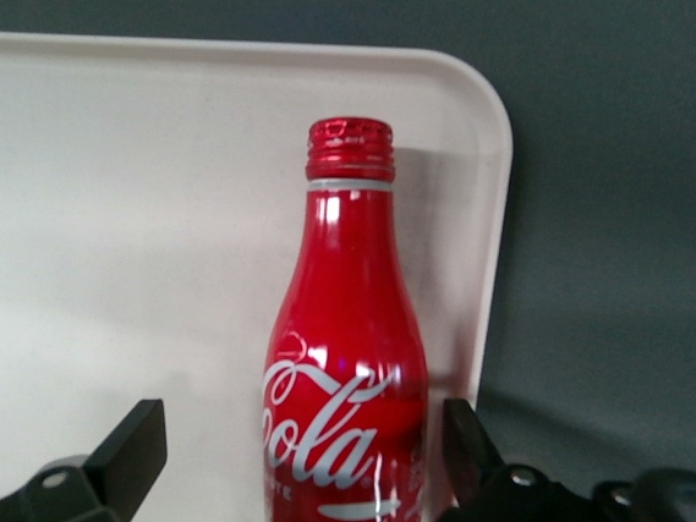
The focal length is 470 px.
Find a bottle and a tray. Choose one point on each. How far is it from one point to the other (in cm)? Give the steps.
Bottle: pixel (345, 380), depth ≈ 13.3 cm
Tray: pixel (120, 185), depth ≈ 20.8 cm
Difference in the image plane ≈ 11.7 cm
Depth difference = 20.8 - 13.3 = 7.5 cm
Distance = sqrt(difference in the image plane^2 + depth difference^2) = sqrt(11.7^2 + 7.5^2) = 13.9 cm
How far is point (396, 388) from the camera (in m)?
0.135
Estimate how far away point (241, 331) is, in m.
0.195
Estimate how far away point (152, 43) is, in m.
0.197
